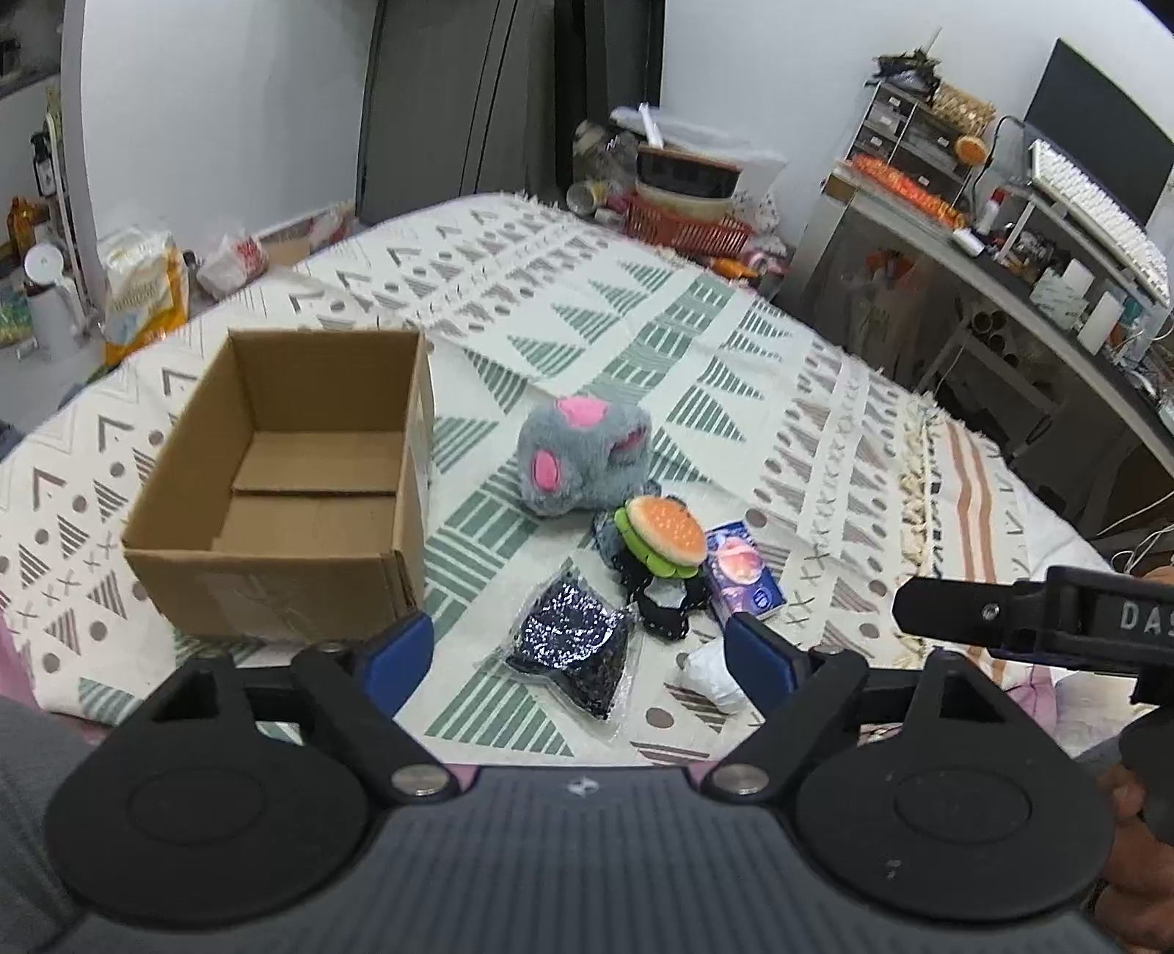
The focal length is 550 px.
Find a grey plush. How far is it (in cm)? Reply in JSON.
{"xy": [580, 463], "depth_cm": 34.4}
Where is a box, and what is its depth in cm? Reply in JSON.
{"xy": [294, 485], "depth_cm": 36.0}
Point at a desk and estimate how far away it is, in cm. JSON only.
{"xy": [1028, 312], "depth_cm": 52.5}
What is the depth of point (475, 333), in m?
0.531
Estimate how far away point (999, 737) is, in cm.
5.5
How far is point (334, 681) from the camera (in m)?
0.082
